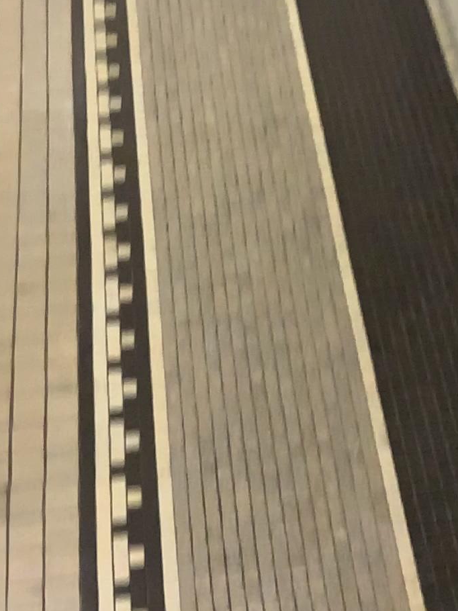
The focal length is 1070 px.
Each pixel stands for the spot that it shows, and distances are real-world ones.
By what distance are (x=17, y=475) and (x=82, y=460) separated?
3.4 inches

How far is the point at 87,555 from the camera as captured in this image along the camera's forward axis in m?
1.43

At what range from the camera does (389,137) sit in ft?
6.02

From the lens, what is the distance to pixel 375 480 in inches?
58.8

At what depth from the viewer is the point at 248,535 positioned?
1451 mm

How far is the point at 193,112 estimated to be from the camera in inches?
73.2

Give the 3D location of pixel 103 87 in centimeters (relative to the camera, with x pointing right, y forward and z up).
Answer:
(-22, 189, 38)

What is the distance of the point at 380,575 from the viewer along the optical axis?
142 centimetres

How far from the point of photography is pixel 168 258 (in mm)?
1688

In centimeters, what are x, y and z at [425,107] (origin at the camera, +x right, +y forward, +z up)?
(35, 188, 35)

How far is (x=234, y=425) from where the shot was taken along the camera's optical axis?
1537 millimetres

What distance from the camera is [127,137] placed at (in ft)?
5.97

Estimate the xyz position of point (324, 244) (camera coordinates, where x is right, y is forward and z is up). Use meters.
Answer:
(0.15, 1.71, 0.10)
